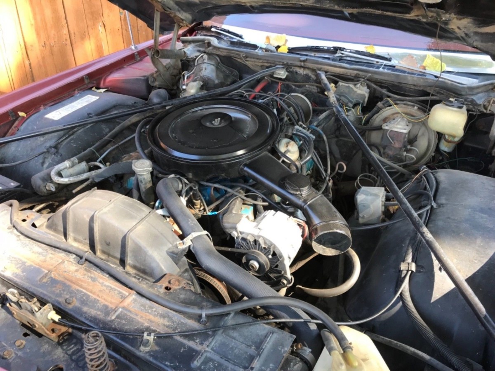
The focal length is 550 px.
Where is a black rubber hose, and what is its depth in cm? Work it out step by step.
Position in the image: (172, 304)
Edge pixels: (14, 227), (348, 341)
Span in the image = sqrt((348 - 14)**2 + (341 - 227)**2) = 353 px
Actual span ~ 73.5 cm
Depth = focal length * actual span / span in the image = 550 * 73.5 / 353 = 114.5 cm
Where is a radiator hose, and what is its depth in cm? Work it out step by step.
Position in the image: (230, 266)
Edge pixels: (157, 192), (319, 353)
Span in the image = sqrt((319 - 157)**2 + (353 - 192)**2) = 228 px
Actual span ~ 49.3 cm
Depth = focal length * actual span / span in the image = 550 * 49.3 / 228 = 118.9 cm
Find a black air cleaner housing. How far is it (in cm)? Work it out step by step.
Position in the image: (212, 136)
Edge pixels: (150, 146), (278, 125)
Span in the image = sqrt((278 - 150)**2 + (146 - 125)**2) = 130 px
Actual span ~ 33.8 cm
Depth = focal length * actual span / span in the image = 550 * 33.8 / 130 = 143.0 cm
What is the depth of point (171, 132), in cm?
147.3
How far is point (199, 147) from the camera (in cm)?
138.6
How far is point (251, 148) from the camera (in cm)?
136.3
